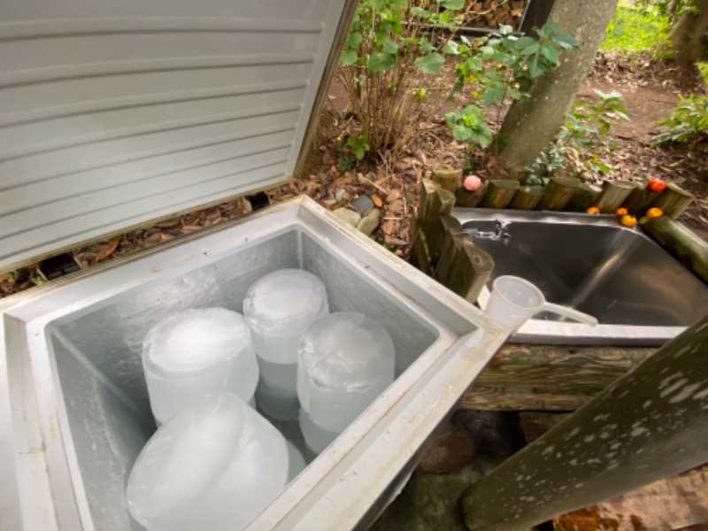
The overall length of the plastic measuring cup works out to 26.3 centimeters.
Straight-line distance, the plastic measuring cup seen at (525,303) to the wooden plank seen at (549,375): 19.4 centimeters.
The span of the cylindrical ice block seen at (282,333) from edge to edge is 15.5 centimeters.
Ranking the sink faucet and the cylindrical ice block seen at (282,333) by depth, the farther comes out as the sink faucet.
